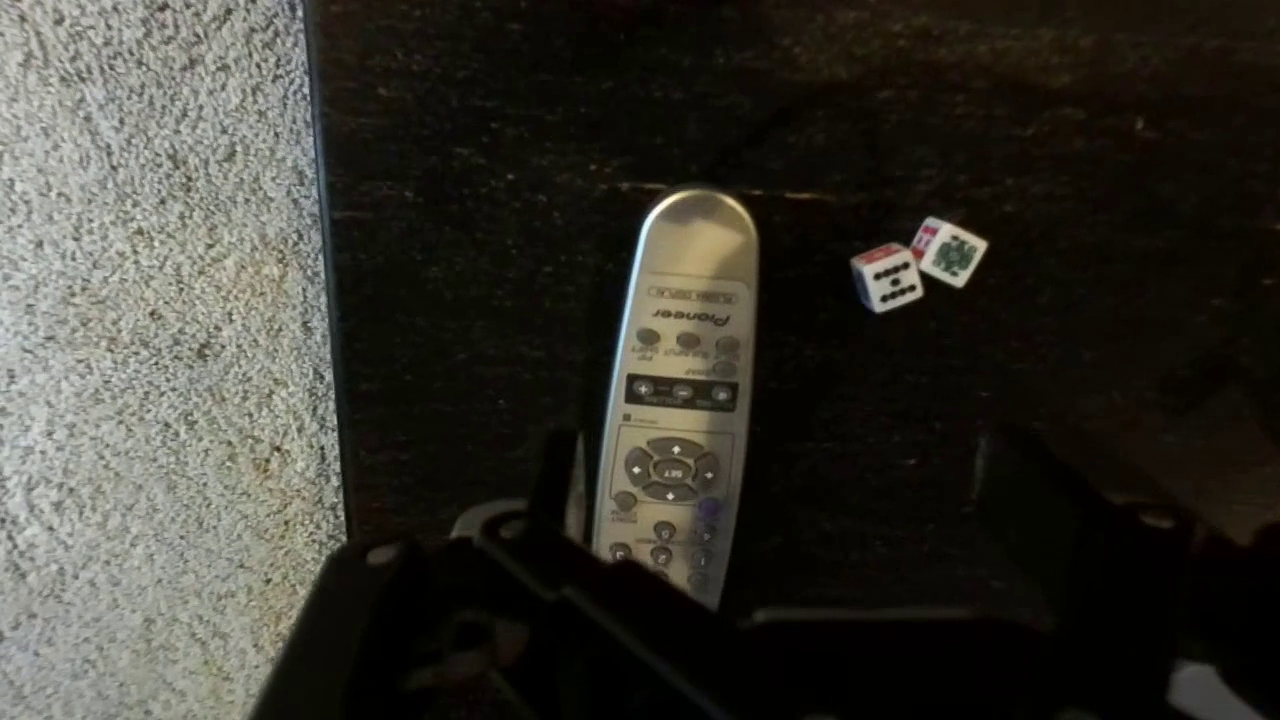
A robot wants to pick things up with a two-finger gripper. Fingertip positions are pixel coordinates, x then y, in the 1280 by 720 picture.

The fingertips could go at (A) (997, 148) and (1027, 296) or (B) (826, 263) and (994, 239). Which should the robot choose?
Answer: B

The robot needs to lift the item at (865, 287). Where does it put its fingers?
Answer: [[896, 194], [923, 316]]

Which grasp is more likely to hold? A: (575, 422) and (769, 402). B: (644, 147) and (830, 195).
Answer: A

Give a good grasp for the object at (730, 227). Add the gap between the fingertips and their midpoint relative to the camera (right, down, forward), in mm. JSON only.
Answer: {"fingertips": [[573, 389], [773, 399]], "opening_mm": 68, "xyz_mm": [10, 10, 248]}

